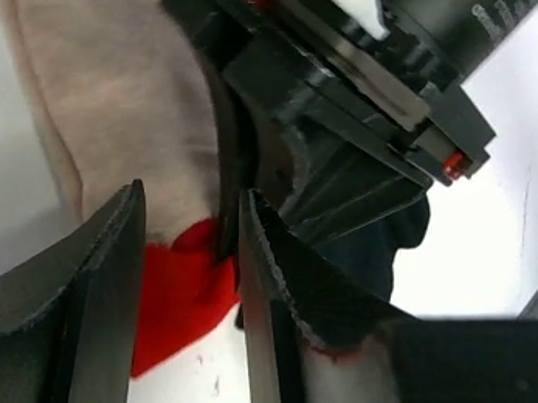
Figure out the distance from the fingertips to the beige cloth at pixel (112, 78). (in centimeters)
Answer:
About 7.7 cm.
